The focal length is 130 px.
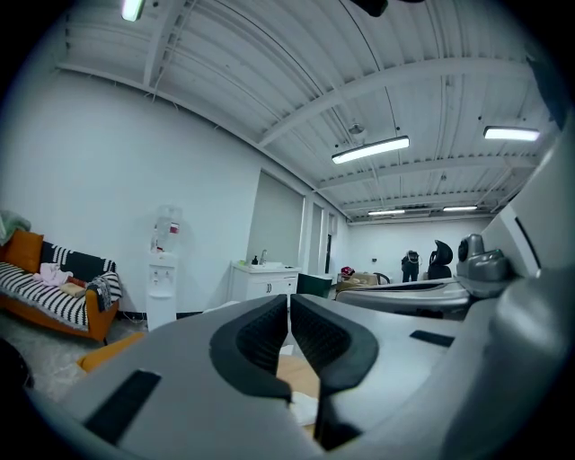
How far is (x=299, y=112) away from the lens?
1.413 m

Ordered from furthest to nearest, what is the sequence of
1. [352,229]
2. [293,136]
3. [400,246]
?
[352,229]
[400,246]
[293,136]

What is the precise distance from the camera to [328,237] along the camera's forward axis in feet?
13.980

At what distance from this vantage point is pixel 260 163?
2249mm

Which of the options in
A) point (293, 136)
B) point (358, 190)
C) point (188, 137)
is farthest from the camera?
point (358, 190)

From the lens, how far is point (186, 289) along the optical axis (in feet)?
4.360

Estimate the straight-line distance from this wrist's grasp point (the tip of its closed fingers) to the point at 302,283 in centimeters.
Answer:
236.7

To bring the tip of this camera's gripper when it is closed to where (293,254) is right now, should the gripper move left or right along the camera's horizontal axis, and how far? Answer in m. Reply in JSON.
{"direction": "right", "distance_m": 0.121}

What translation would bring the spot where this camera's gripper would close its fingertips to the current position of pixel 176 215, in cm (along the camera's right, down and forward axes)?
(-112.6, -20.3, 103.5)

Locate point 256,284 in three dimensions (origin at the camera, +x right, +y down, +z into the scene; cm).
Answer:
(-37.4, 65.8, 155.4)

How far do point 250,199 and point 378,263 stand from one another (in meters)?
4.392

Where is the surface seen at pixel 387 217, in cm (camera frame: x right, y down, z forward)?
(326.8, -39.5, 384.8)

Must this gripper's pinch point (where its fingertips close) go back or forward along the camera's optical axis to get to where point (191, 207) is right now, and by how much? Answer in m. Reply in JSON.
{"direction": "forward", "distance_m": 1.328}

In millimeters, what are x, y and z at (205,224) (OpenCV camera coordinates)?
(-1037, -73, 1564)

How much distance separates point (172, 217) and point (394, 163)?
3559 millimetres

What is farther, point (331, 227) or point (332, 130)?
point (331, 227)

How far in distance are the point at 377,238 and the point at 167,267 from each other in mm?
5218

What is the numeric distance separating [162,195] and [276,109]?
1801 mm

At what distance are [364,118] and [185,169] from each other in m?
2.415

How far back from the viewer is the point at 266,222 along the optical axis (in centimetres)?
242.2

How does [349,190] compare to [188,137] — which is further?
[349,190]

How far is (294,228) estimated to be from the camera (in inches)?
119.21

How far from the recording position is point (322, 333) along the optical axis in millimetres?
66

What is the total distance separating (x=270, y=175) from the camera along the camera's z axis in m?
2.519

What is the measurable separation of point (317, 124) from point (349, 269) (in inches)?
144.14

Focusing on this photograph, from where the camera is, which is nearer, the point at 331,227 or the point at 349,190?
the point at 349,190

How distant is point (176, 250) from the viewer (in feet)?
3.747
